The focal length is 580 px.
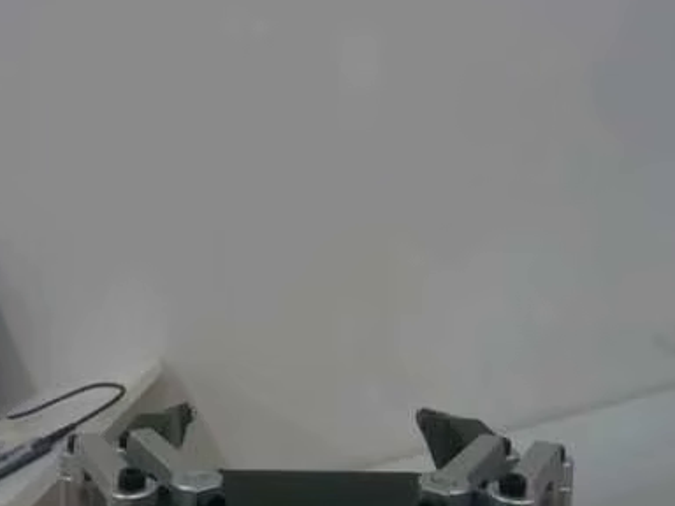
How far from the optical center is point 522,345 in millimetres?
671

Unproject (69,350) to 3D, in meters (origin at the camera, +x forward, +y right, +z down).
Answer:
(0.721, -0.351, 0.127)

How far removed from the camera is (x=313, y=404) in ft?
2.296

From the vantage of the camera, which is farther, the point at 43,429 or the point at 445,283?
the point at 445,283

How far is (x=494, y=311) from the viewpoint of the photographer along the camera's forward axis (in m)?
0.670

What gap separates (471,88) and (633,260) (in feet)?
0.835

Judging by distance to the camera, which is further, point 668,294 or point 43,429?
point 668,294

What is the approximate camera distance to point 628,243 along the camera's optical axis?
651 mm

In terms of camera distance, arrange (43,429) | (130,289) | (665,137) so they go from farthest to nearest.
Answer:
(130,289)
(665,137)
(43,429)

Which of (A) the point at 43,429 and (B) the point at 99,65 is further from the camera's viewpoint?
(B) the point at 99,65

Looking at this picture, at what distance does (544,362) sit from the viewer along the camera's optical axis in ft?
2.200

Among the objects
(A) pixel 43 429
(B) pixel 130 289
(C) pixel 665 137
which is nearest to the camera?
(A) pixel 43 429

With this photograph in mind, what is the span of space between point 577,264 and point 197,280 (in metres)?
0.435

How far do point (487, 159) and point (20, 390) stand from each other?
65.9cm

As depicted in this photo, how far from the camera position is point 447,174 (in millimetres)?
659

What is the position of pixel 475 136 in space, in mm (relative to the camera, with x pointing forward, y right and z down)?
(651, 148, -127)

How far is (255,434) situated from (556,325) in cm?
37.8

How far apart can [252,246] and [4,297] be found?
0.346 meters

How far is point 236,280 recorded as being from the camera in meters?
0.693

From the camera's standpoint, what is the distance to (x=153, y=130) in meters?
0.682

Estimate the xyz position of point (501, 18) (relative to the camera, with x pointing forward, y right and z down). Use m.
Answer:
(0.635, 0.171, -0.247)

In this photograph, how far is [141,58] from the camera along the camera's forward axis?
2.210ft

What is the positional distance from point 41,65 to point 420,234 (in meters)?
0.503
